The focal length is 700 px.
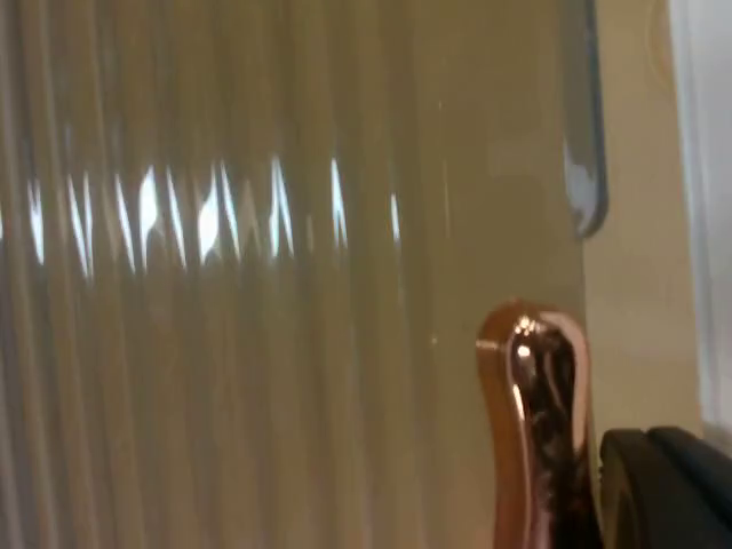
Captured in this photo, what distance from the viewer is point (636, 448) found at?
13.2 cm

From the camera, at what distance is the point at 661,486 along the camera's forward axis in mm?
121

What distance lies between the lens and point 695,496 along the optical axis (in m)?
0.115
